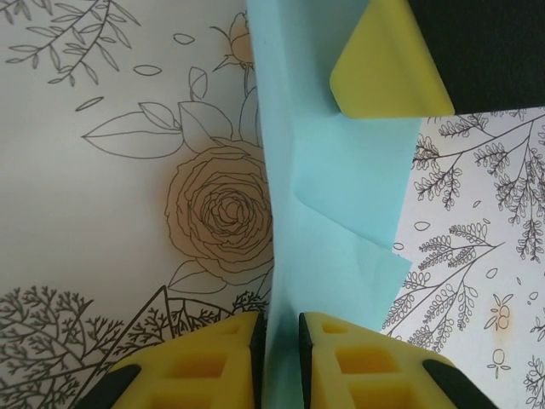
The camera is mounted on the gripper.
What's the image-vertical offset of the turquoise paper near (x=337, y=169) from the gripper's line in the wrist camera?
3.4 cm up.
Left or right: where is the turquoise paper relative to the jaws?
Right.
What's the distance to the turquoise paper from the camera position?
About 11.1 cm.
